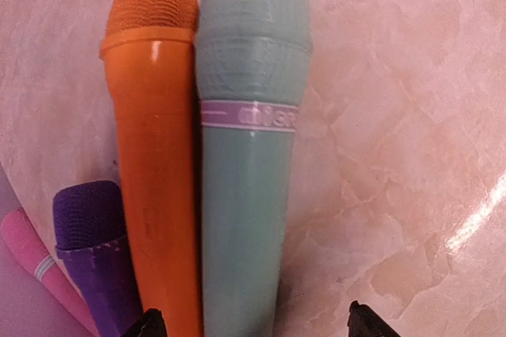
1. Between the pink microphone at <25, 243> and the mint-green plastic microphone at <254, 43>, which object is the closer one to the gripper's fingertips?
The mint-green plastic microphone
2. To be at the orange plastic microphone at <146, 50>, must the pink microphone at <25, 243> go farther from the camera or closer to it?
Closer
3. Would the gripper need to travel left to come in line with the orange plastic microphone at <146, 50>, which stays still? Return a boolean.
True
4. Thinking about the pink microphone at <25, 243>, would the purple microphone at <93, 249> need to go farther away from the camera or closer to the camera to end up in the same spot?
Farther
